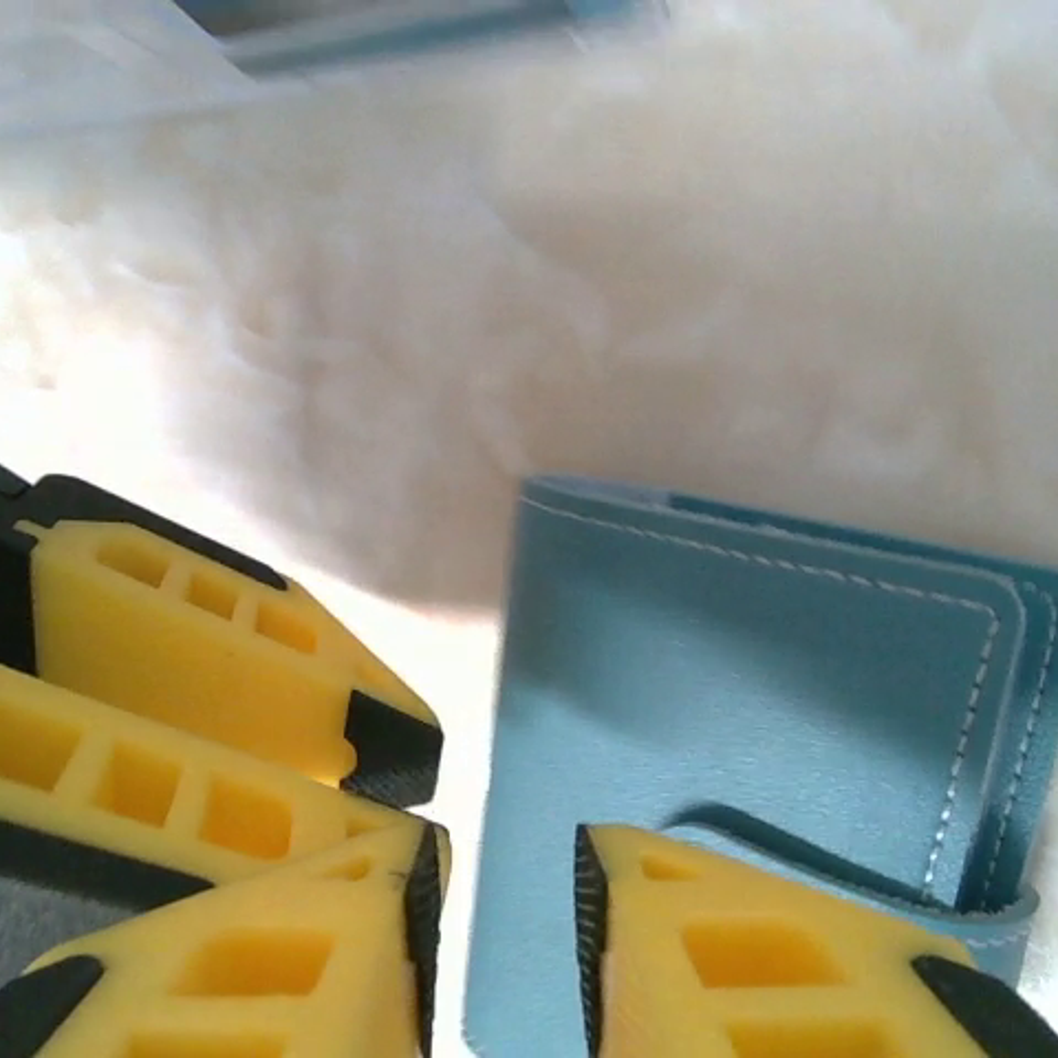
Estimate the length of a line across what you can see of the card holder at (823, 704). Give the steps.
Real span ≈ 7.7 cm
Edges: (493, 763), (1036, 821)
Apparent span = √((1036 − 493)² + (821 − 763)²) = 546 px
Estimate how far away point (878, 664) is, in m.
0.102
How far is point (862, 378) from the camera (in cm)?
12.0
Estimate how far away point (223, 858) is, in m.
0.084
